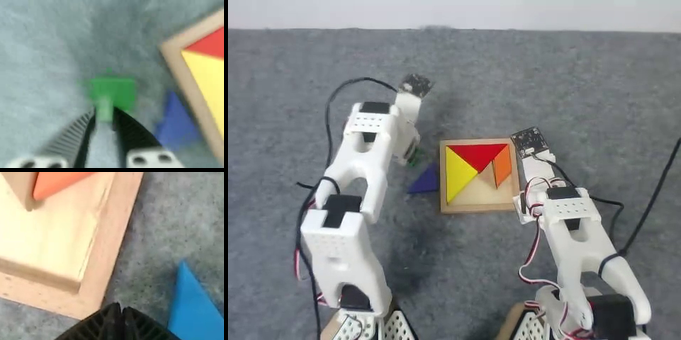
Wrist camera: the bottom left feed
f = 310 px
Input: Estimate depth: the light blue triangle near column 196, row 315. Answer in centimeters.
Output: 12.2
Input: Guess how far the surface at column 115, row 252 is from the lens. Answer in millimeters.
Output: 119
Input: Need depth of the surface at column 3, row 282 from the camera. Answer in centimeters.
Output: 12.1
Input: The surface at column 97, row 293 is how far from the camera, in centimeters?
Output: 12.1
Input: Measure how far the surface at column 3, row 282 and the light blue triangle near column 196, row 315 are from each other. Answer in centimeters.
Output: 7.5
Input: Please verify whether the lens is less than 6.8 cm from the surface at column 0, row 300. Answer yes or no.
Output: No
